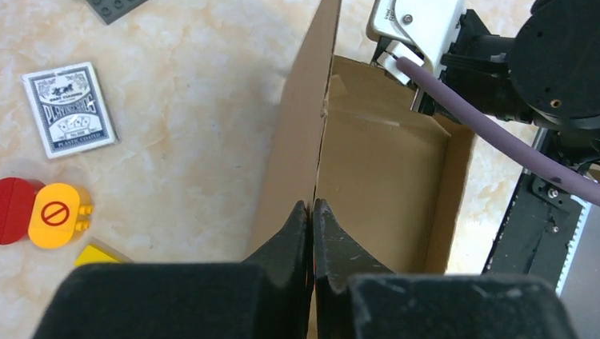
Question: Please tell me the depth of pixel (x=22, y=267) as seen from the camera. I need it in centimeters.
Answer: 36.0 centimeters

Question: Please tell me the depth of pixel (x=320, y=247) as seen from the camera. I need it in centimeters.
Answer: 9.2 centimeters

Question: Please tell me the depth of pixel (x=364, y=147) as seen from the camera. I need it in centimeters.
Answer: 43.5 centimeters

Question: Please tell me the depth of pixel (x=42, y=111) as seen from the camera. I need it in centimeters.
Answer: 35.8 centimeters

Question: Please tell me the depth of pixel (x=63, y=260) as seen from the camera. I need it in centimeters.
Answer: 36.8 centimeters

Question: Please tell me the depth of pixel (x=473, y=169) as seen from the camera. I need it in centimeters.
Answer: 48.2 centimeters

